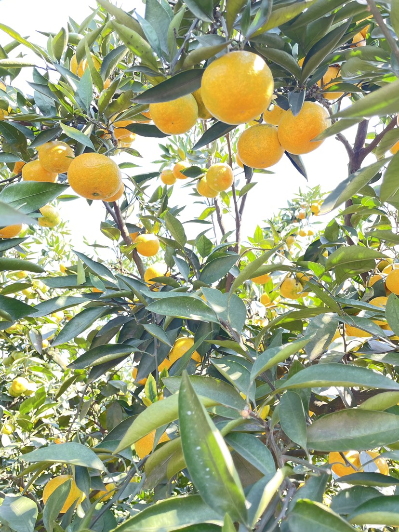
Can you tell how far the orange fruit at x=237, y=87 is from the camera? Roughly is fine. Answer: 498 mm
Judging by the image, how wide do you think the orange fruit at x=237, y=87 is? Roughly is fine. Answer: 66 mm
What's the z-distance of the green leaf at x=208, y=457 from the camera? Roughly is fine. Answer: 347 mm
Based on this photo, what's the distance between the green leaf at x=208, y=457 and the orange fruit at x=237, y=87? Roughly is fine. Answer: 309 mm
Next: overall length of the green leaf at x=208, y=457. Roughly is fine. Answer: 93 mm
